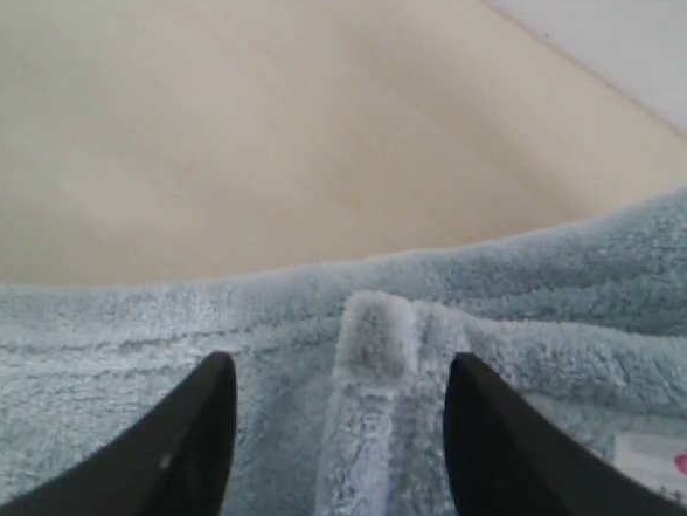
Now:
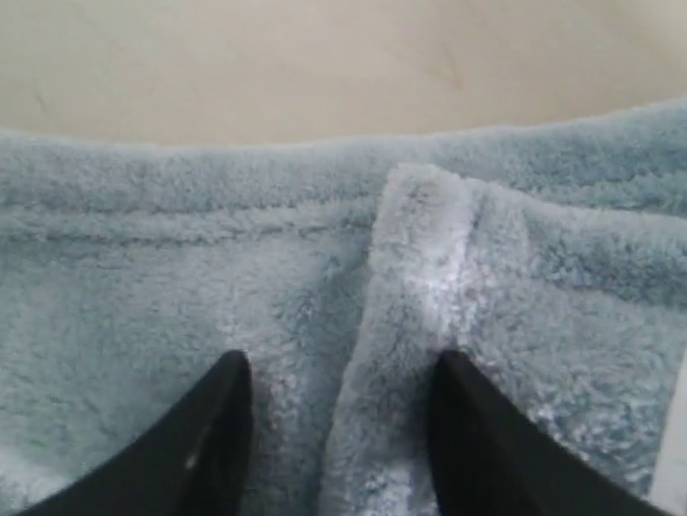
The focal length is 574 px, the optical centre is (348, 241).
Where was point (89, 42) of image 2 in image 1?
[56, 191]
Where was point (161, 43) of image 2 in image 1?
[123, 189]
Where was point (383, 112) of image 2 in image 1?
[323, 239]
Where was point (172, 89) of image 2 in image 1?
[134, 229]
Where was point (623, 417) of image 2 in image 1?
hidden
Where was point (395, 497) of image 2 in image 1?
out of view
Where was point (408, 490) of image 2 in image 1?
out of view
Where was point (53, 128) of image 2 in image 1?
[24, 273]
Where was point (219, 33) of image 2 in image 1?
[174, 177]
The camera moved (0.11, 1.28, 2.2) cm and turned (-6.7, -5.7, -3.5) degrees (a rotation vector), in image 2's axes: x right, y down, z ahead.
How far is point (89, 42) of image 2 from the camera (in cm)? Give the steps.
Same point in image 1: (56, 191)
Lens distortion: small
Corrected for the turn = (56, 191) rotated by (6.7, 5.7, 3.5) degrees = (125, 110)
Parallax in y = 110 - 42 = 68 px
Pixels from centre = 110 - 241 = -131 px
Depth = (focal length * move down - pixels from centre * move ahead) / parallax = (574 * 1.28 - (-131) * 2.2) / 68 = (734.72 - (-288.2)) / 68 = 1022.92 / 68 = 15.0 cm
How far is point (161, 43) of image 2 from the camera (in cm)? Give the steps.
Same point in image 1: (123, 189)
Lens distortion: small
Corrected for the turn = (123, 189) rotated by (6.7, 5.7, 3.5) degrees = (189, 111)
Parallax in y = 111 - 43 = 68 px
Pixels from centre = 111 - 241 = -130 px
Depth = (focal length * move down - pixels from centre * move ahead) / parallax = (574 * 1.28 - (-130) * 2.2) / 68 = (734.72 - (-286)) / 68 = 1020.72 / 68 = 15.0 cm
